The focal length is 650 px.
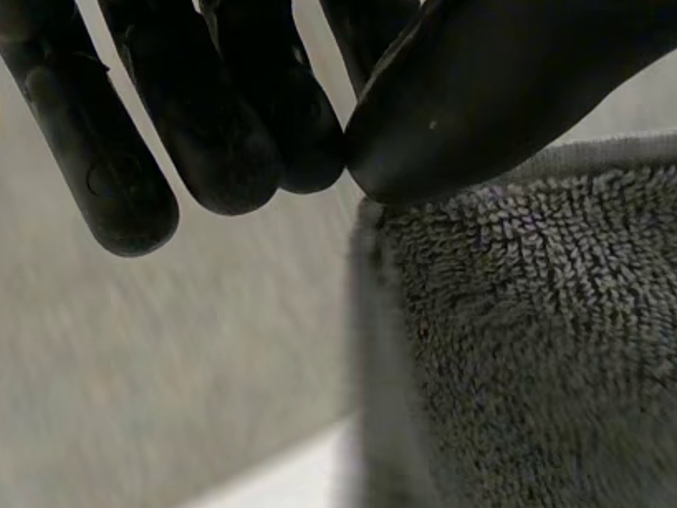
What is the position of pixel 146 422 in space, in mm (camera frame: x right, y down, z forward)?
(-190, 168, 642)

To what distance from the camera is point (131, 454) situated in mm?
638

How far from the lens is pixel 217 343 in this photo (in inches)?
26.11

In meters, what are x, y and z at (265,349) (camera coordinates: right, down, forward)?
(-0.076, 0.100, 0.679)

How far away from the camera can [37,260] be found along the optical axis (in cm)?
60.8

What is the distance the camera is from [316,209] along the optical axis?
2.278 ft

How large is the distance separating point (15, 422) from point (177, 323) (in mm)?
174

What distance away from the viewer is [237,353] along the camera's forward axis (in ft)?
2.197

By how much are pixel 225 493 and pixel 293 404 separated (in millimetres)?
111

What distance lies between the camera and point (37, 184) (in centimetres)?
60.6

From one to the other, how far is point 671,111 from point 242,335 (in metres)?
0.618

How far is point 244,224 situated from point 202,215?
0.043 metres

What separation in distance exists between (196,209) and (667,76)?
0.627 m

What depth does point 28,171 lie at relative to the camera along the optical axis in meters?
0.604

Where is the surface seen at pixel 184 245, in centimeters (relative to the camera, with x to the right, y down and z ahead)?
(-15.5, -0.8, 65.1)

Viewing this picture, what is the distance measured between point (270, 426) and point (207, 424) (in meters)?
0.066

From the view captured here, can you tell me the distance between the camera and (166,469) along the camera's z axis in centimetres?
64.9

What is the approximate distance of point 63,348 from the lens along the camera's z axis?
0.617 meters
